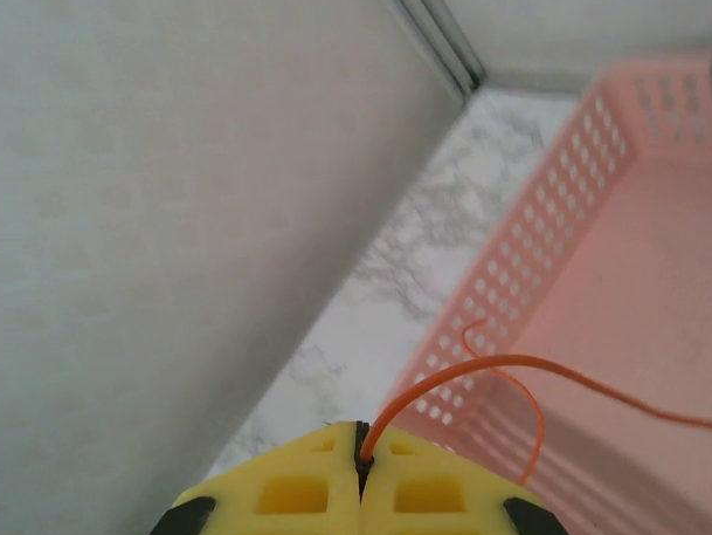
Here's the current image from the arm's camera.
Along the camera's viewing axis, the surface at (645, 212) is 32.5 centimeters out.
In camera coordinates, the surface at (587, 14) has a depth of 37.6 centimeters.
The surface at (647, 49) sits 36.7 centimeters from the camera.
